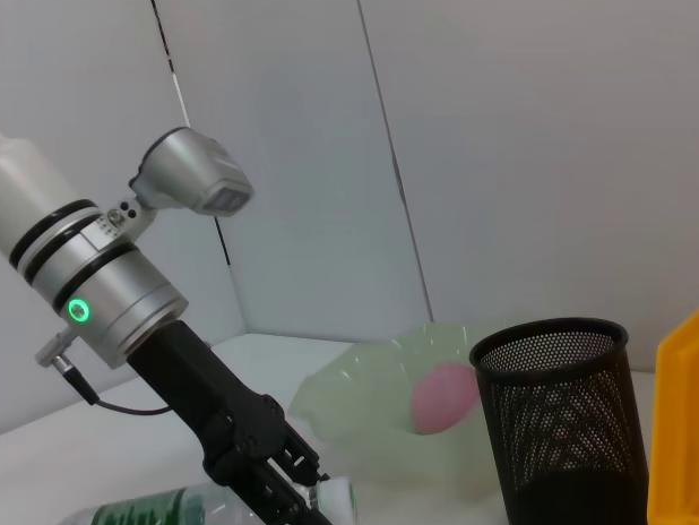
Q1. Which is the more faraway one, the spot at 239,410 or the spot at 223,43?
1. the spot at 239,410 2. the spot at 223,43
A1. 2. the spot at 223,43

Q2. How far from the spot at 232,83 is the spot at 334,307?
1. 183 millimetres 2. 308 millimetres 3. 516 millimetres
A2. 2. 308 millimetres

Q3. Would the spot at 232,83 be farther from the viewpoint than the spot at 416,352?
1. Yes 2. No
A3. 1. Yes

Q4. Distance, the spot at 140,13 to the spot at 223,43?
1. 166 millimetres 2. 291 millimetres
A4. 1. 166 millimetres

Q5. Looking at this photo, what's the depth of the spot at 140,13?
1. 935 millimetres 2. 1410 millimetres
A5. 1. 935 millimetres

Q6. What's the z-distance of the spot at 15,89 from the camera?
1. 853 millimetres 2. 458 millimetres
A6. 1. 853 millimetres

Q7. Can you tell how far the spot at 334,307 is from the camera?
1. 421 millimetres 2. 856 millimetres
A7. 2. 856 millimetres

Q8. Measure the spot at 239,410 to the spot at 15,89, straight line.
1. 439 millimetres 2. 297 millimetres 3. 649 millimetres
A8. 3. 649 millimetres

